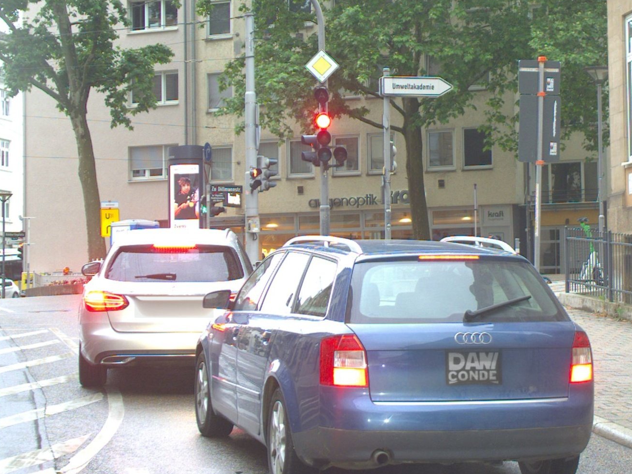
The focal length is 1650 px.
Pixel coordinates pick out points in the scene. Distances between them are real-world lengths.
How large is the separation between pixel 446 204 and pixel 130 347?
47047mm

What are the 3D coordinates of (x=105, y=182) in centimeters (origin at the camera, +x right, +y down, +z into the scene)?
(-719, -183, 5655)

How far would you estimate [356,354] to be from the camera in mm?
8562

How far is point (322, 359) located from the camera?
852 centimetres

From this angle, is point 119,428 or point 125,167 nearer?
point 119,428

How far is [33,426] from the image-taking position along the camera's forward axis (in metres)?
12.6

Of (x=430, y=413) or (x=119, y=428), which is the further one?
(x=119, y=428)

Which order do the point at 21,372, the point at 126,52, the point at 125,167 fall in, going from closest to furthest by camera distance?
1. the point at 21,372
2. the point at 126,52
3. the point at 125,167

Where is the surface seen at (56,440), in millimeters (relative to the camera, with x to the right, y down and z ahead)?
(-1838, 1426, 11715)

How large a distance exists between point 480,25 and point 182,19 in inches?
821

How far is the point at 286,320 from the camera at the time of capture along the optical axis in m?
9.60

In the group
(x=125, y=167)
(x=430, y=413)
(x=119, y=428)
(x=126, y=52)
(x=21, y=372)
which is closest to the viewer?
(x=430, y=413)

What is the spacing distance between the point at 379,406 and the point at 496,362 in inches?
26.1

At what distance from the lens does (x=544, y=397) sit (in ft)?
28.2

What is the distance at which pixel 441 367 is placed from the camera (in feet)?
27.8

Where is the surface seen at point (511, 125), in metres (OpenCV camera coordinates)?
(7.13, -4.04, 60.13)

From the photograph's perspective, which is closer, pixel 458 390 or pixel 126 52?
pixel 458 390

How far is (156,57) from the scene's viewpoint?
5721 centimetres

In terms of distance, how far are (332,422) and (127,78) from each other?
162ft

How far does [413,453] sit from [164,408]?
6100 mm

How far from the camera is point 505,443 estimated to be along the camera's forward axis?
27.9 feet

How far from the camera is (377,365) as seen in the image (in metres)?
8.48

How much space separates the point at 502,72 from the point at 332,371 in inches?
1682
